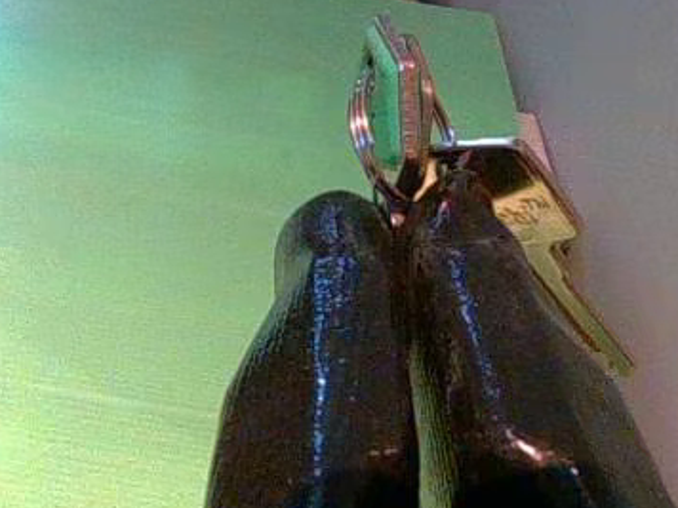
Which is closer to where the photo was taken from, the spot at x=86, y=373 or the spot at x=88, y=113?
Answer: The closer one is the spot at x=86, y=373.
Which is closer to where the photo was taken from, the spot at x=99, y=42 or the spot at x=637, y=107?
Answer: The closer one is the spot at x=637, y=107.
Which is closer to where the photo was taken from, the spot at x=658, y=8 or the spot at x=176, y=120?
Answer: The closer one is the spot at x=658, y=8.
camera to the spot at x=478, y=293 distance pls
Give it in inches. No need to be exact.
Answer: Somewhere near 3 inches.
